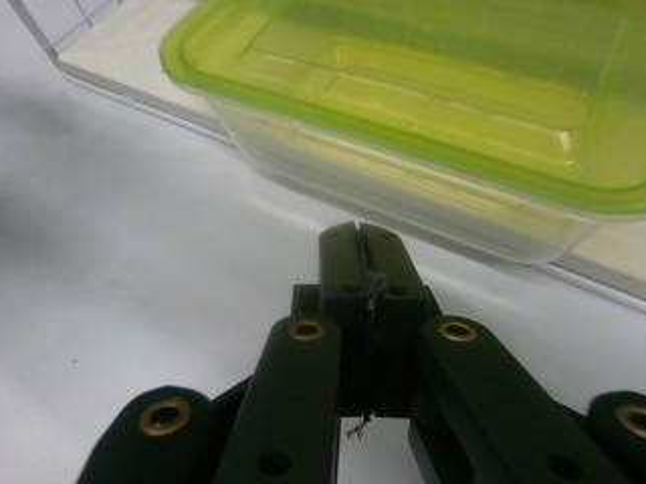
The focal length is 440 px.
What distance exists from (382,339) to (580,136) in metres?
0.138

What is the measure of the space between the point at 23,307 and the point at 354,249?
0.479 ft

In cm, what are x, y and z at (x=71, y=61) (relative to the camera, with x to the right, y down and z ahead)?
(-13.4, -9.6, 22.8)

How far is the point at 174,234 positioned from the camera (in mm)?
180

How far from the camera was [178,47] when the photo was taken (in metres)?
0.140

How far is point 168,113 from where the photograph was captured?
0.697ft

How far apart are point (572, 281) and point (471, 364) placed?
0.107 metres

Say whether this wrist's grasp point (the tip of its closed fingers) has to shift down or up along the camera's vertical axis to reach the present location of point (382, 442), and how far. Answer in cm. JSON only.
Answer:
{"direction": "down", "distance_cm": 5.4}

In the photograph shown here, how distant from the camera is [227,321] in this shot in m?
0.157

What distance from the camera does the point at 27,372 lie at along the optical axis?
6.04 inches

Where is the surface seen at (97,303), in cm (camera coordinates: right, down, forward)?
(-8.6, 2.4, 16.6)

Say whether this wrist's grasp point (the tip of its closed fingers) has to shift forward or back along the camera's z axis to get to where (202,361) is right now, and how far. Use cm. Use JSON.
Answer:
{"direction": "forward", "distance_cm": 3.7}

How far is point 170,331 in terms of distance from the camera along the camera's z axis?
157 mm

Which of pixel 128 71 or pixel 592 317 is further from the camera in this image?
pixel 128 71

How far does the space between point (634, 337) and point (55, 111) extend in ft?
0.909

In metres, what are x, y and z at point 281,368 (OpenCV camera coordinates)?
(-0.006, 0.018, 0.062)

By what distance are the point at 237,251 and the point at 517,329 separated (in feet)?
0.344

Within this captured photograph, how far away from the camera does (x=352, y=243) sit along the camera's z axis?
0.316 feet

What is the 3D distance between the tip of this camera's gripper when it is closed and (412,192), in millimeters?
61

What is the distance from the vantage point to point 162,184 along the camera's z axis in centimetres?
19.5

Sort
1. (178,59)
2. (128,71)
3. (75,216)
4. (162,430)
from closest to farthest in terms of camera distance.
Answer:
(162,430), (178,59), (75,216), (128,71)

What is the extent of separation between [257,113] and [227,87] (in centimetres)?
1.2

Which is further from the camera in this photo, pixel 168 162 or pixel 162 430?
pixel 168 162

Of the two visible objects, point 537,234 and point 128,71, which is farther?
point 128,71

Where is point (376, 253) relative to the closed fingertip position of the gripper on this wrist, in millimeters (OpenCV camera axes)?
(5, -4, -21)

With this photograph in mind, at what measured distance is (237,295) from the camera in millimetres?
162

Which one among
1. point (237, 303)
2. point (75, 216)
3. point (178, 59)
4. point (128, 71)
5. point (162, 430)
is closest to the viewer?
point (162, 430)
